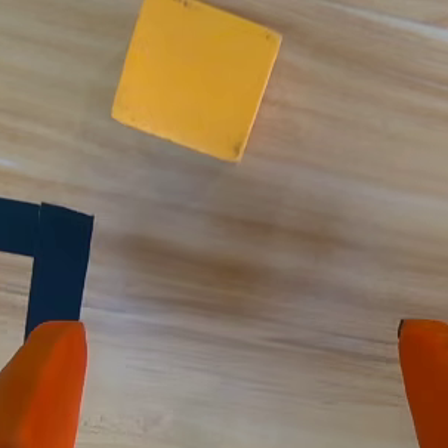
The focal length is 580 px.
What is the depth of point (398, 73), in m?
0.20
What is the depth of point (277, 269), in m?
0.22
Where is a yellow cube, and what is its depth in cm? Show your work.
Pixel: (195, 70)
Opposite edges: (128, 51), (262, 98)
Size in the image = sqrt((262 - 128)^2 + (98 - 51)^2) = 142 px
True size: about 4.0 cm
Depth = focal length * true size / size in the image = 580 * 4.0 / 142 = 16.3 cm
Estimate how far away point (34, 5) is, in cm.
19.4
